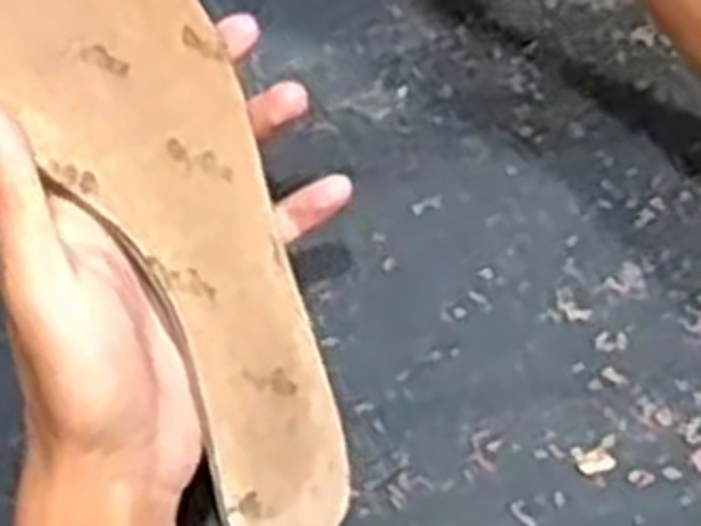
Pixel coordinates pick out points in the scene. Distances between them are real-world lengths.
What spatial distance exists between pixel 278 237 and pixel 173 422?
73 mm

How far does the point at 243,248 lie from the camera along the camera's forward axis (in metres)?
0.489

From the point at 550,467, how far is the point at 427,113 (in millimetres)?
145

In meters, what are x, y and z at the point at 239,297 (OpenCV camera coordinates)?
(-0.035, 0.011, 0.485)

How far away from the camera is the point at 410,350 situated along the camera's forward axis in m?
0.549

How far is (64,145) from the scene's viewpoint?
17.59 inches

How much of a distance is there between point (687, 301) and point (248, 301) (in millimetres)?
171

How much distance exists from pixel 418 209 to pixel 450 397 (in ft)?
0.228

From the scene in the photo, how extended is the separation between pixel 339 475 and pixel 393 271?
0.079 meters

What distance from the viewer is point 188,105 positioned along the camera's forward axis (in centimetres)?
47.9

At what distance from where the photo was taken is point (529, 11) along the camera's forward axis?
2.029ft

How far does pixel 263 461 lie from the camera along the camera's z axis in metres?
0.488

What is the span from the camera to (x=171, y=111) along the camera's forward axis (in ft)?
1.553

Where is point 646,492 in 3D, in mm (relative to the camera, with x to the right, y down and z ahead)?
(102, 79, 542)

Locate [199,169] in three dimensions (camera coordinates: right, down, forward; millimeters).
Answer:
(-47, -29, 478)

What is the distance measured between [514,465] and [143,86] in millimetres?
189

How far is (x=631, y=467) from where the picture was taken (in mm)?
548

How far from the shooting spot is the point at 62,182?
0.445m
